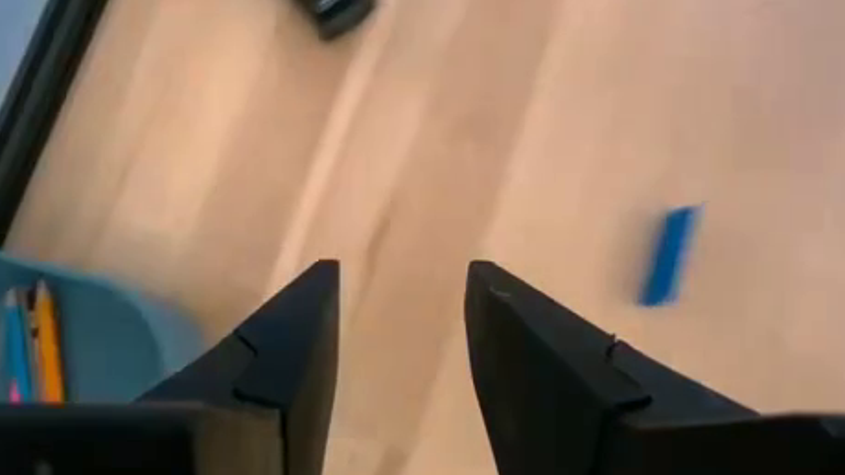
The orange pencil at (x=43, y=306) sits toward which compass direction, west or east, if this photo was taken with the camera level and looking north?
Answer:
west
To nudge the orange pencil at (x=43, y=306) with the gripper, which way should the gripper head, right or left, from the camera's view?
Answer:
left
